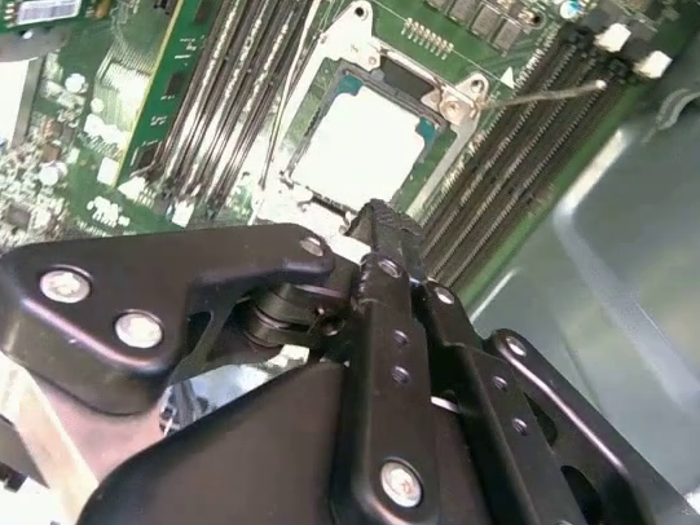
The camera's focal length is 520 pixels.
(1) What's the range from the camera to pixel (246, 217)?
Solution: Roughly 9.7 inches.
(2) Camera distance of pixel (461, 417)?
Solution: Roughly 3.6 inches.
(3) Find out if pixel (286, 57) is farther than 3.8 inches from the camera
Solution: Yes.
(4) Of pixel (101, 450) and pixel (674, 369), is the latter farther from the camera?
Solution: Yes.
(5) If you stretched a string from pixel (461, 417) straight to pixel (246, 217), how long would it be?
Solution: Roughly 7.0 inches.
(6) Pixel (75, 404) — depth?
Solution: Roughly 2.6 inches.
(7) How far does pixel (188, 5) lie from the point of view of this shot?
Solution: Roughly 6.9 inches.
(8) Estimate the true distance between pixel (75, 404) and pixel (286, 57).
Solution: Roughly 6.9 inches.
